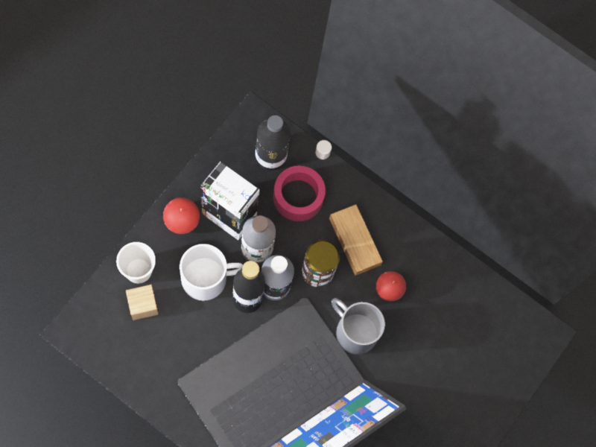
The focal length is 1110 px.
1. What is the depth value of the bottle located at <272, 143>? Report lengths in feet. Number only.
7.2
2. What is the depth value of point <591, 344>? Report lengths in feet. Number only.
10.1
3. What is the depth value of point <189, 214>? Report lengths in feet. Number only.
7.3
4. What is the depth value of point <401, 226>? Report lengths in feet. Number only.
7.6
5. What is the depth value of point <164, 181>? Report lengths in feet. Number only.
10.3
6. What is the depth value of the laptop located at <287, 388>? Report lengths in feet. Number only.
7.1
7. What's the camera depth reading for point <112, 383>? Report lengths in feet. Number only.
7.1
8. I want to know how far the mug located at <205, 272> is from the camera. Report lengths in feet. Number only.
7.4
